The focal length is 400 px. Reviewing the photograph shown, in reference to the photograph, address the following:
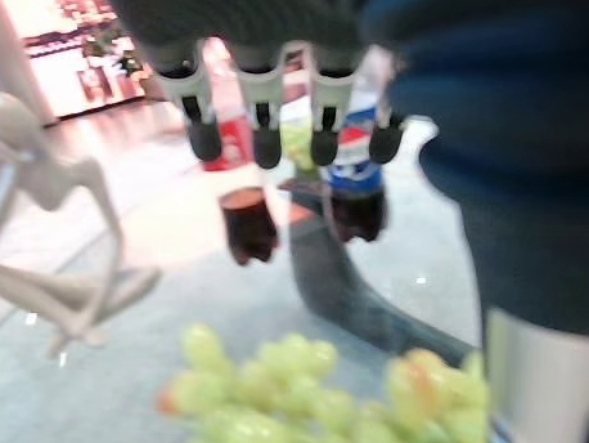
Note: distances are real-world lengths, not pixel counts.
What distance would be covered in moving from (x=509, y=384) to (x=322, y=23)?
0.075m

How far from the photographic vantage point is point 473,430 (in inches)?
6.80

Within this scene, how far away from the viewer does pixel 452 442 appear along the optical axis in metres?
0.172

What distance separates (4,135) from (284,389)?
281 millimetres

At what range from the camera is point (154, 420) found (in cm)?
25.3

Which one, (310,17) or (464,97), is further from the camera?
(310,17)

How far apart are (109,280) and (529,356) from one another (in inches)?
14.54

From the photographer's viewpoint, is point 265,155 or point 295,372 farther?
point 295,372

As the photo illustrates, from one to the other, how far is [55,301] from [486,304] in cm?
37.9

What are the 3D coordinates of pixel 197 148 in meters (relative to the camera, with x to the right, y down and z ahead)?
(-0.039, -0.028, 0.159)

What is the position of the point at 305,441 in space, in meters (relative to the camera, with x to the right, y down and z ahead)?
(0.005, 0.102, 0.177)

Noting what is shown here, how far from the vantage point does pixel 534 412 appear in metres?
0.064

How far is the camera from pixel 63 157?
0.348m

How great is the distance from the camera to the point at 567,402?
60mm

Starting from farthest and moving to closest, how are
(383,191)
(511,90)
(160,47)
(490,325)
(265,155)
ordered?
1. (383,191)
2. (265,155)
3. (160,47)
4. (490,325)
5. (511,90)

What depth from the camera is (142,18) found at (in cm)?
8.1

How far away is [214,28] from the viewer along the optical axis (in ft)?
0.277
